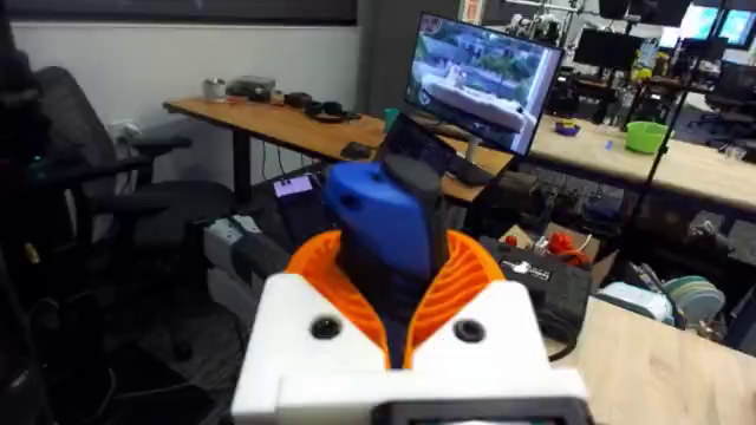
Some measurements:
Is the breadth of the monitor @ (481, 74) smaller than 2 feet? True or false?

true

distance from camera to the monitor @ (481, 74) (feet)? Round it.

5

